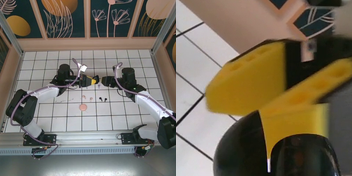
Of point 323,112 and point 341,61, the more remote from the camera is point 341,61.
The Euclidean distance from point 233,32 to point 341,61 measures 56.3 cm.
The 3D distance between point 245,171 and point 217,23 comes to 60.2 cm.
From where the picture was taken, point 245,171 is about 11.2 cm away.
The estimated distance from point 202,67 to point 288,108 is 39.9 cm.
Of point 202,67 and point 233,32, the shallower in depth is point 202,67.
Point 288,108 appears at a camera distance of 11.8 cm.
